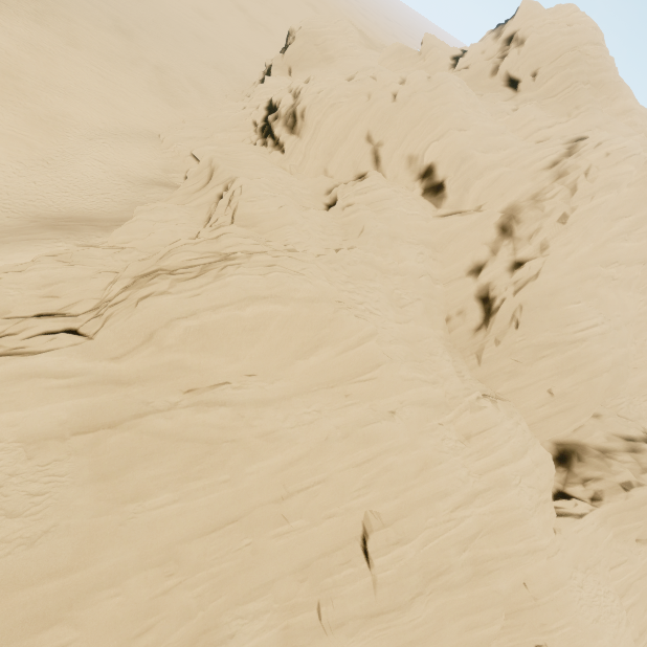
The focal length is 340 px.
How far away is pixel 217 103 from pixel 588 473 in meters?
59.1

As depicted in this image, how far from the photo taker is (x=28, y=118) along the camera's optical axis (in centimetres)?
2751

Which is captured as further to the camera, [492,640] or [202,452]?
[492,640]

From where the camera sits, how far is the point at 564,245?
2052 centimetres

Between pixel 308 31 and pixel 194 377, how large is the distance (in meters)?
52.0

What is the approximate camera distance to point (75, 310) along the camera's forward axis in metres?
14.0

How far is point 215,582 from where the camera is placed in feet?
43.7

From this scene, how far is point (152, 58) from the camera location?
44662 millimetres

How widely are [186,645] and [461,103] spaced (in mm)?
32590

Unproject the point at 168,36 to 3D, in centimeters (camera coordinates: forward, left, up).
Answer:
(5366, 2526, 4668)

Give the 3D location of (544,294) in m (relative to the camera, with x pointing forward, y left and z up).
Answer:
(20.32, -13.34, 1.75)

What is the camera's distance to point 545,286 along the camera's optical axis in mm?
20346

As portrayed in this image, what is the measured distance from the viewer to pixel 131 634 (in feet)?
37.0

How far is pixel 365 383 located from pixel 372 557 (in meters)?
7.63

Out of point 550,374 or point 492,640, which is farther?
point 550,374

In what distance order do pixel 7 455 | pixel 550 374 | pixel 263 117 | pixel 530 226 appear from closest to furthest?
1. pixel 7 455
2. pixel 550 374
3. pixel 530 226
4. pixel 263 117

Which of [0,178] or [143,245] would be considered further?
[0,178]

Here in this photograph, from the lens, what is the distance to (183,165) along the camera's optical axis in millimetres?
34537

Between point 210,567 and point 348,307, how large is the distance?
38.4 feet

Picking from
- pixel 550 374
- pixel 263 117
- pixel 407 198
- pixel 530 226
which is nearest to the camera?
pixel 550 374

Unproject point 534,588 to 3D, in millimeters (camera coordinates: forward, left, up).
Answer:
(17481, -10843, -13638)

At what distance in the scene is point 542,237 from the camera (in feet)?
68.3

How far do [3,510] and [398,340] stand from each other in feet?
50.4
